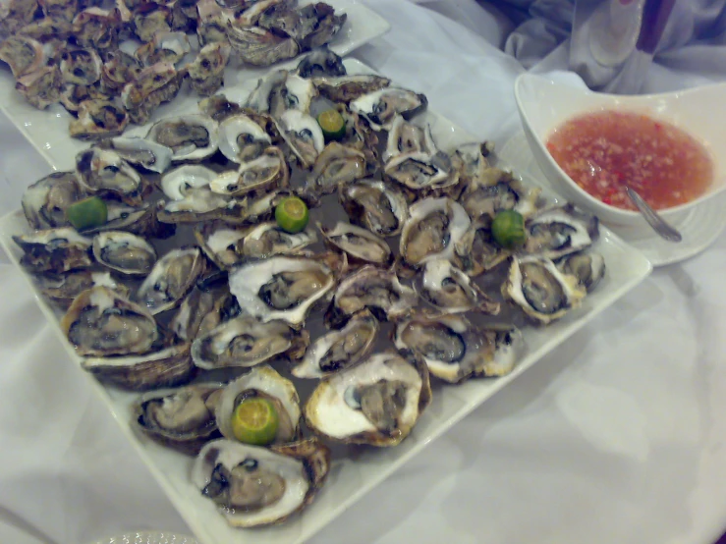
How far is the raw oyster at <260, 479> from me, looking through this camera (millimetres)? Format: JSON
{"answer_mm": 358}

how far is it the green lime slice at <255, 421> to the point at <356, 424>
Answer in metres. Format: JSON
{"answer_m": 0.05}

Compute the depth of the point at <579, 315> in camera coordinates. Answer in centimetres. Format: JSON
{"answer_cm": 40}

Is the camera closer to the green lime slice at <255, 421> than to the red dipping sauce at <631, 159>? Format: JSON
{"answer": true}

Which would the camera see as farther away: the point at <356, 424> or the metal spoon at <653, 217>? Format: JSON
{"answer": "metal spoon at <653, 217>"}

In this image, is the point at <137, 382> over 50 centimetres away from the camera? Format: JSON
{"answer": false}

